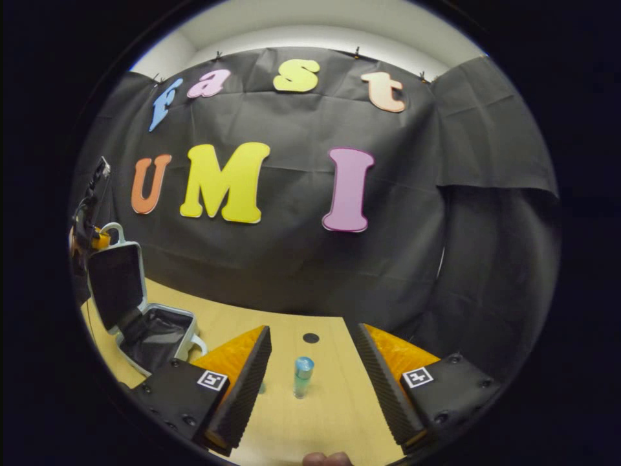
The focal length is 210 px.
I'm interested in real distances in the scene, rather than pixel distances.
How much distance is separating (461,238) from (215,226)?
0.985m

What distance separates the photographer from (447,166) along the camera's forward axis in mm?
769

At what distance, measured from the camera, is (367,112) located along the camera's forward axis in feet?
2.362

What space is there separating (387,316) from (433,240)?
0.424 m

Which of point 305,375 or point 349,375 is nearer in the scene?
point 305,375

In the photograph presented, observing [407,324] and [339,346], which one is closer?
[339,346]

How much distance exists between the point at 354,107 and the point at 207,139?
599 mm

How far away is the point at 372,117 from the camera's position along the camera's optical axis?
721 mm

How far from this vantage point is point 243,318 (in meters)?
0.711

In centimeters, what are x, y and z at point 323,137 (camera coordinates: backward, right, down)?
(-72.4, 4.9, -40.7)

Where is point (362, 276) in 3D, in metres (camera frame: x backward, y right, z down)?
(-0.786, 0.202, 0.187)

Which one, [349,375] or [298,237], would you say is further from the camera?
[298,237]

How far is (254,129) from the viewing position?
2.336 feet

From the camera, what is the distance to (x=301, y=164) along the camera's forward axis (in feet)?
2.372

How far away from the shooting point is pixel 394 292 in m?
0.804

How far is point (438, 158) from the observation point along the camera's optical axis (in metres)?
0.796

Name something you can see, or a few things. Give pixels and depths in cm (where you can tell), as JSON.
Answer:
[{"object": "pale suitcase", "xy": [140, 336], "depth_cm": 39.8}, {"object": "blue-green bottle", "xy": [302, 377], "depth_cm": 31.8}, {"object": "wooden table", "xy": [320, 414]}]

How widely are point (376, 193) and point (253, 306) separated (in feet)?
2.261
